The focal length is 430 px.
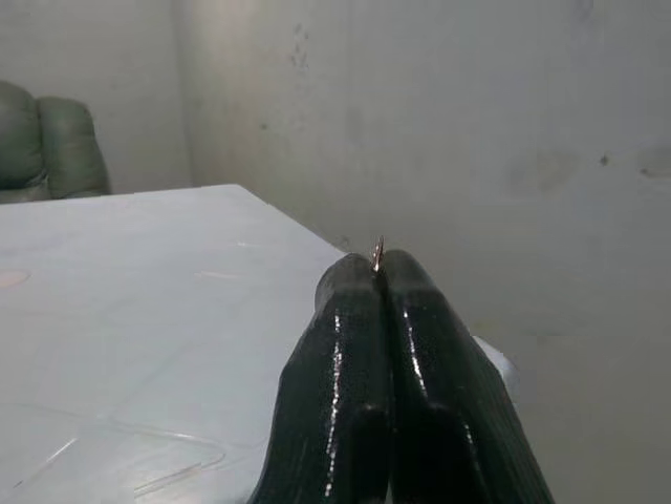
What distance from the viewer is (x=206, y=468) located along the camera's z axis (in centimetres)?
24.8

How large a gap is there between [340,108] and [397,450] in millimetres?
799

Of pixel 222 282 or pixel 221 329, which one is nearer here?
pixel 221 329

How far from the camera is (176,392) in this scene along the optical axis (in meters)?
0.311

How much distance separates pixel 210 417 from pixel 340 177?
0.612 m

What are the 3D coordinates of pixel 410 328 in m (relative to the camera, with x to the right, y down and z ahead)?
(0.012, 0.012, 0.068)

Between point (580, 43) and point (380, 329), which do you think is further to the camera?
point (580, 43)

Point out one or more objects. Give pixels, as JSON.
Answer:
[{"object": "key", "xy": [377, 249]}, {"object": "green armchair", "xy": [48, 146]}]

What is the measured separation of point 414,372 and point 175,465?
0.784ft

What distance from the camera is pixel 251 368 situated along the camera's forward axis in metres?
0.341

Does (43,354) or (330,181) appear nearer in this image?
(43,354)

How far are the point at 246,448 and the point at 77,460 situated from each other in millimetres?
99

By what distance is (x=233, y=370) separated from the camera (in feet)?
1.106

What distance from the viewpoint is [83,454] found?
25.7cm

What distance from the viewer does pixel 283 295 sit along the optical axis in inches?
18.22

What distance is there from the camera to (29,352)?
1.179ft

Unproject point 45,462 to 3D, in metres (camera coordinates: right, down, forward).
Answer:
(-0.169, 0.124, 0.252)

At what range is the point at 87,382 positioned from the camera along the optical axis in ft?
1.052
